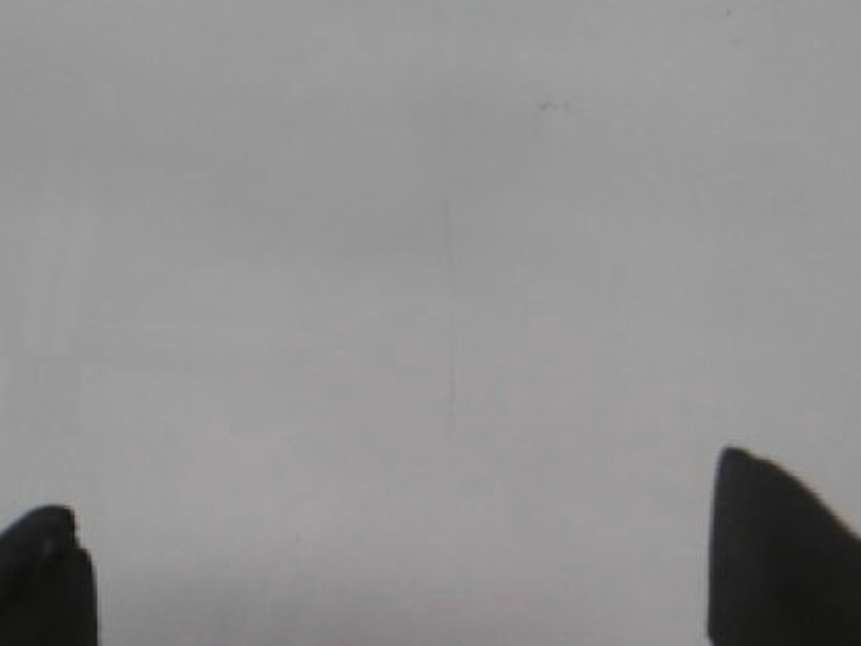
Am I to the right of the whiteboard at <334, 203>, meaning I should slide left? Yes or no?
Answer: Yes.
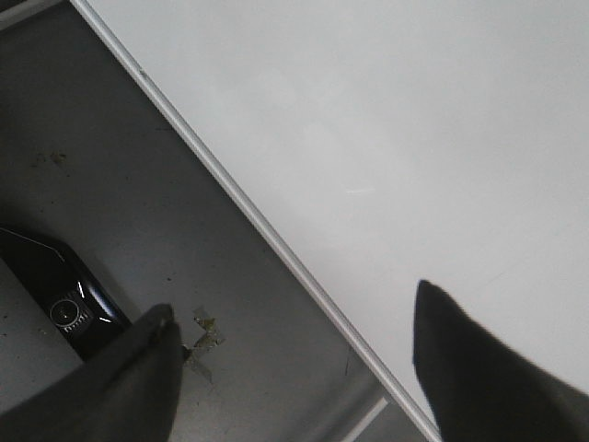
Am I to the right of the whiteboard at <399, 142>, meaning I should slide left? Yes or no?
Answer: No.
